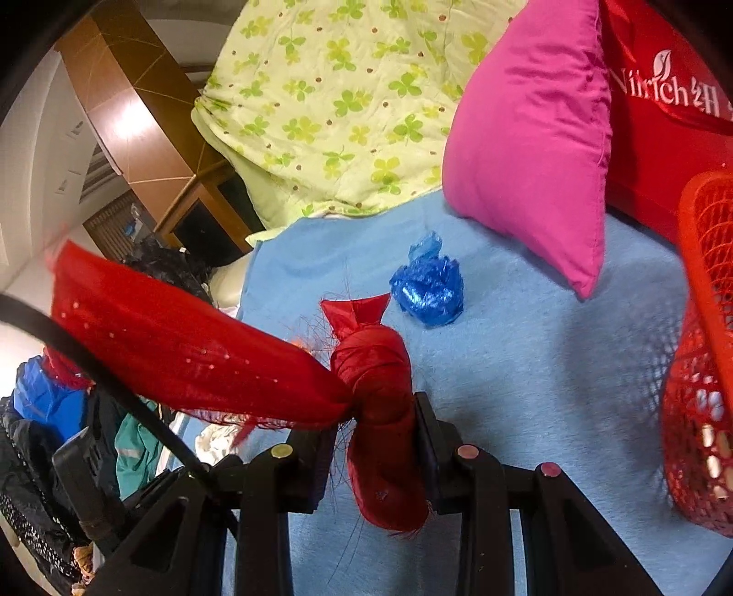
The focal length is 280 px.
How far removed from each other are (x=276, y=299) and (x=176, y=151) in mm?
793

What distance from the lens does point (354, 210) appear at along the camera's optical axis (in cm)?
74.7

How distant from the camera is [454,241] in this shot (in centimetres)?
38.9

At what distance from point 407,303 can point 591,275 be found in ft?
0.625

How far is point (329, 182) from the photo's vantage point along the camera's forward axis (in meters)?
0.789

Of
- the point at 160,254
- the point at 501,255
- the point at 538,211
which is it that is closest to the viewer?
the point at 538,211

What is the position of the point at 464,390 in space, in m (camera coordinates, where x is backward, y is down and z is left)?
(-0.228, 0.058, -0.081)

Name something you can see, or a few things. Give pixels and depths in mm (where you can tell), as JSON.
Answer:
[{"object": "red mesh basket", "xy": [701, 366]}, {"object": "blue wad", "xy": [429, 289], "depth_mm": 265}]

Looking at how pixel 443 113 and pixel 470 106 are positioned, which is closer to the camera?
pixel 470 106

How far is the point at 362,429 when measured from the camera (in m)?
0.100

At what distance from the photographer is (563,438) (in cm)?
15.5

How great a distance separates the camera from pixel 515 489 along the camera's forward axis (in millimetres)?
63

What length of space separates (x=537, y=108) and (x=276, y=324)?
0.534 m

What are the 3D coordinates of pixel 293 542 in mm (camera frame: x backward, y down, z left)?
(-197, 205, 72)

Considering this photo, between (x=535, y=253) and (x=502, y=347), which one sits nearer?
(x=502, y=347)

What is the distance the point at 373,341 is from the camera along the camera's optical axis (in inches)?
4.81

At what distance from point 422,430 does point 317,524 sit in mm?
193

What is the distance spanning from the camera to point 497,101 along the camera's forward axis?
21.4 cm
